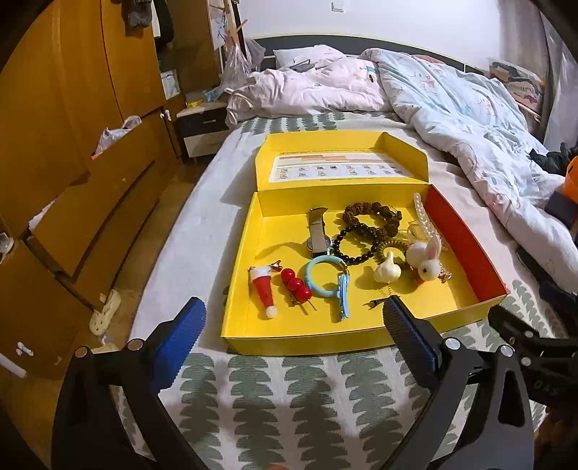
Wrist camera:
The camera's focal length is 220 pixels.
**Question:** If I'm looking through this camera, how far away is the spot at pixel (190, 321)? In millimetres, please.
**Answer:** 91 millimetres

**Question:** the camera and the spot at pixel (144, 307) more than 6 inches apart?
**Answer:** yep

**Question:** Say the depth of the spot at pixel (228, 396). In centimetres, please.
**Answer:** 19.1 centimetres

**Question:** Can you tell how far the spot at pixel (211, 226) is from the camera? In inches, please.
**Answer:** 15.3 inches

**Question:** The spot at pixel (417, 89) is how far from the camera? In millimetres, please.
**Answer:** 760 millimetres

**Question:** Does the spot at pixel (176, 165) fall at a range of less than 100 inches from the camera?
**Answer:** yep

